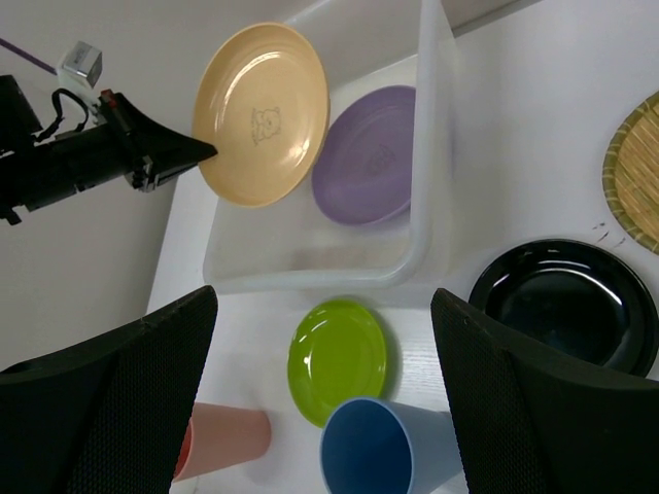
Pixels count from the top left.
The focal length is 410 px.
Prompt: An arrow drawn on the photo from the woven disc to the blue cup points which way horizontally, left or right?
Response: Left

Prompt: From the camera's view, can you rule out the blue cup being to the right of the woven disc?
Response: Yes

Prompt: A caption banner slides in from one edge of the photo. From which edge, top or bottom, must it come to cover the blue cup before the woven disc?
Response: Bottom

